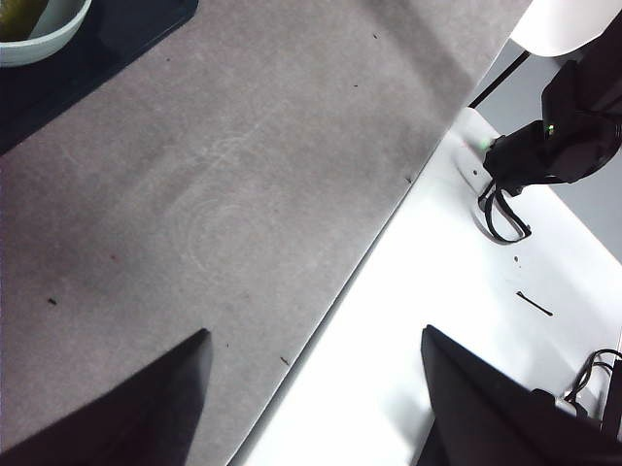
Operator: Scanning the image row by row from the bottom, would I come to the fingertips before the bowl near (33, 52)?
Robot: yes
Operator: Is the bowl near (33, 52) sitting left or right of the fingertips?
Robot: left
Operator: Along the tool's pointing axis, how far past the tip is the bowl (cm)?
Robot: 18.0 cm
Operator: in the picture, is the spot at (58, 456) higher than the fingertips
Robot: no
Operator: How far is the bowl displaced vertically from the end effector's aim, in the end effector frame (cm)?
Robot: 8.0 cm up
